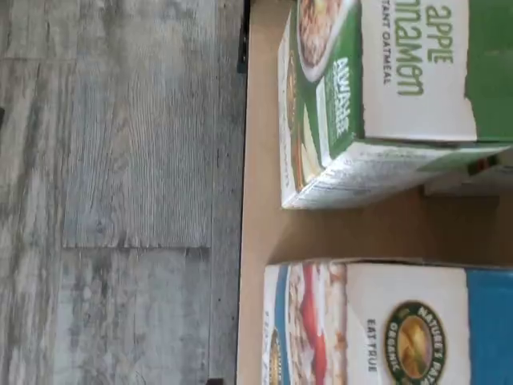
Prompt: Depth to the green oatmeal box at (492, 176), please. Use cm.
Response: about 30.0 centimeters

